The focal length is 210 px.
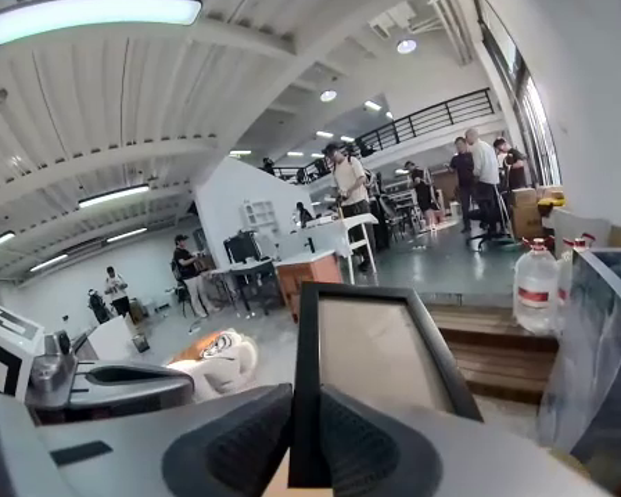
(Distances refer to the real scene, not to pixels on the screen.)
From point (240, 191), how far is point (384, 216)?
3.82 metres

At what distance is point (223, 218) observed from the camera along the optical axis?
5059 millimetres

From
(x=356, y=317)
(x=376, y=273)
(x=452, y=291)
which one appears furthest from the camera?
(x=376, y=273)

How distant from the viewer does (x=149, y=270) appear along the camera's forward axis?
17.905 feet

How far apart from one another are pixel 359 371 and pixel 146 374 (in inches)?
7.40

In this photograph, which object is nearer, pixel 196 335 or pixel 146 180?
pixel 196 335

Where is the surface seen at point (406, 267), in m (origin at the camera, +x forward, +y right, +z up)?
(2.490, 1.201, -0.217)

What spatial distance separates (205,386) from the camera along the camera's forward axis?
1251 millimetres

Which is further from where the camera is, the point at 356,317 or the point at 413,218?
the point at 413,218

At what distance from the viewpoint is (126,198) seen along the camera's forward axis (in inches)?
139.41

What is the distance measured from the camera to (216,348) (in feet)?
4.29

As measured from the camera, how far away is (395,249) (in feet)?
11.98

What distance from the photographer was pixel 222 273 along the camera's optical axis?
3.78 m

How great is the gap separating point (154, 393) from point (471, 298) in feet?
6.18

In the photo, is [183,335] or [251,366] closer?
[251,366]

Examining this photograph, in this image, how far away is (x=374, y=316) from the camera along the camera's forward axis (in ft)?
0.48

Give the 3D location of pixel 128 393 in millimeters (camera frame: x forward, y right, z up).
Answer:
(103, -139, -104)

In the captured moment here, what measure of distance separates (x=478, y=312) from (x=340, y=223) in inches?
59.01

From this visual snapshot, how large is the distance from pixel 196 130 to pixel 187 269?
250.8cm

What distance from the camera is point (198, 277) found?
3982 mm

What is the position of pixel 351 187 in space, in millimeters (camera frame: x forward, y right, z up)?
(2720, 527, 800)

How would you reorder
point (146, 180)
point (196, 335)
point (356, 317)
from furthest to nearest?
point (146, 180), point (196, 335), point (356, 317)

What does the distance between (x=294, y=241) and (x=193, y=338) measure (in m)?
2.26
